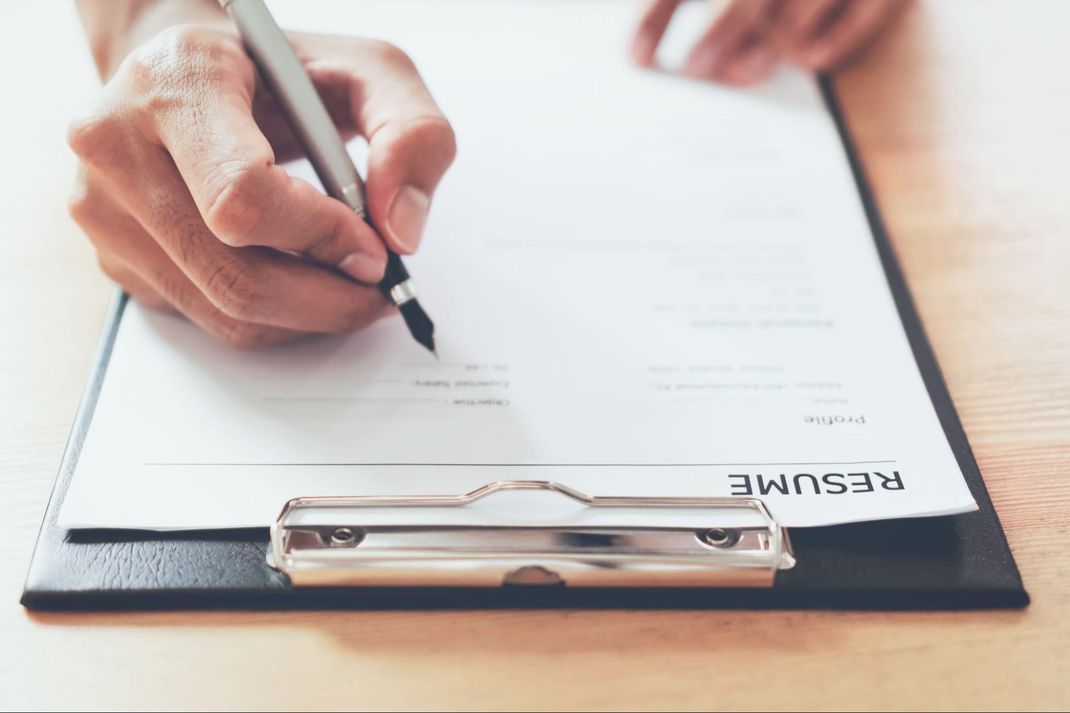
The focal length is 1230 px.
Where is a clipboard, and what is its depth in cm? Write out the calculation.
Location: (546, 556)
Edge pixels: (29, 571), (995, 519)
Size in pixels = sqrt((995 - 29)^2 + (571 - 519)^2) = 967 px
Actual size: about 22.2 cm
Depth = focal length * actual size / size in pixels = 1230 * 22.2 / 967 = 28.2 cm
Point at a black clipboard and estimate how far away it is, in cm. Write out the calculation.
Location: (816, 571)
Edge pixels: (29, 571), (988, 511)
Size in pixels = sqrt((988 - 29)^2 + (571 - 511)^2) = 961 px
Actual size: about 22.2 cm
Depth = focal length * actual size / size in pixels = 1230 * 22.2 / 961 = 28.4 cm
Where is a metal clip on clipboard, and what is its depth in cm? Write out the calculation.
Location: (533, 544)
Edge pixels: (272, 540), (790, 544)
Size in pixels = sqrt((790 - 272)^2 + (544 - 540)^2) = 518 px
Actual size: about 11.8 cm
Depth = focal length * actual size / size in pixels = 1230 * 11.8 / 518 = 28.0 cm
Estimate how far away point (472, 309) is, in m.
0.346
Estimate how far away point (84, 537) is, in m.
0.289
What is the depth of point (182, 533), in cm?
28.9
